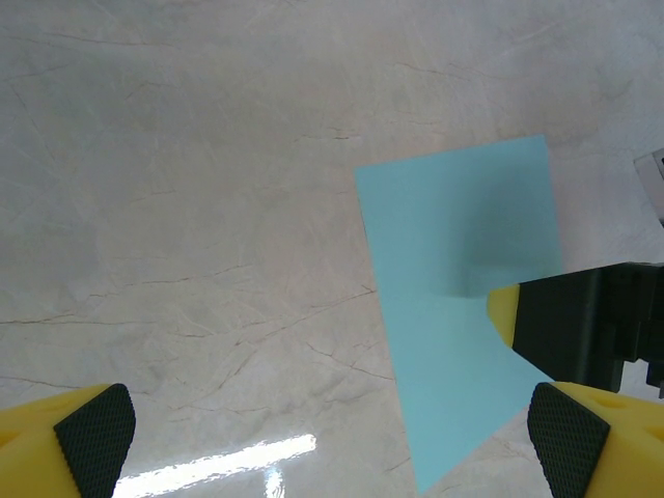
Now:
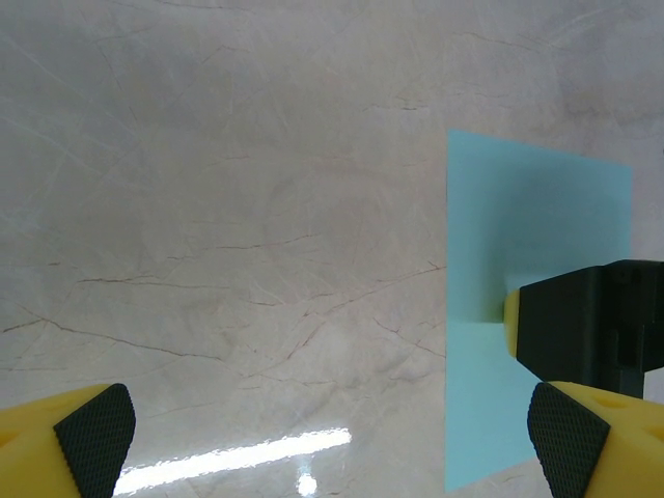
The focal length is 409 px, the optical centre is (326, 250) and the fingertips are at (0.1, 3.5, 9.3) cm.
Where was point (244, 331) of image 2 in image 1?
[173, 364]
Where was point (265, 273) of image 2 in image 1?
[194, 305]
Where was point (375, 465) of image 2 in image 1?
[311, 486]
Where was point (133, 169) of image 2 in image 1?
[50, 208]
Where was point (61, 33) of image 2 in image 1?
out of view
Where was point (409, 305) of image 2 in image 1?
[343, 329]
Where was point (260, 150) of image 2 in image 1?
[188, 184]
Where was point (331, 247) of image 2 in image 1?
[262, 276]
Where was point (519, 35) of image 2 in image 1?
[450, 65]
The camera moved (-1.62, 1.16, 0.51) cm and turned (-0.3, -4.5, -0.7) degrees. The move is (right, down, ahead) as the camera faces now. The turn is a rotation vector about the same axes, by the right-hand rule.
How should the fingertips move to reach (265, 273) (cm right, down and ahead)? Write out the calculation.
Match in image 1: (194, 305)
Lens distortion: small
Corrected for the turn = (194, 305) rotated by (0.3, 4.5, 0.7) degrees = (228, 300)
Parallax in x = 228 - 265 = -37 px
Pixels from centre = 228 - 326 = -98 px
Depth = (focal length × move right - pixels from centre × move ahead) / parallax = (409 × (-1.62) - (-98) × 0.51) / (-37) = (-662.58 - (-49.98)) / (-37) = -612.6 / (-37) = 16.6 cm
Right of the camera = (x - centre x) × depth / focal length = (265 - 326) × 16.6 / 409 = -2.5 cm
Down from the camera = (y - centre y) × depth / focal length = (273 - 250) × 16.6 / 409 = 0.9 cm
From the fingertips = (right, down, depth) - fingertips = (-2.5, 0.9, 16.6) - (0.1, 3.5, 9.3) = (-2.6, -2.6, 7.3) cm
Between the fingers? no
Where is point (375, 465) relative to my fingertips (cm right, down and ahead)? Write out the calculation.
Match in image 1: (311, 486)
Lens distortion: small
Corrected for the turn = (311, 486) rotated by (0.3, 4.5, 0.7) degrees = (340, 483)
Parallax in x = 340 - 375 = -35 px
Pixels from centre = 340 - 326 = 14 px
Depth = (focal length × move right - pixels from centre × move ahead) / parallax = (409 × (-1.62) - 14 × 0.51) / (-35) = (-662.58 - 7.14) / (-35) = -669.72 / (-35) = 19.1 cm
Right of the camera = (x - centre x) × depth / focal length = (375 - 326) × 19.1 / 409 = 2.3 cm
Down from the camera = (y - centre y) × depth / focal length = (465 - 250) × 19.1 / 409 = 10.0 cm
From the fingertips = (right, down, depth) - fingertips = (2.3, 10.0, 19.1) - (0.1, 3.5, 9.3) = (2.2, 6.5, 9.8) cm
Between the fingers? no
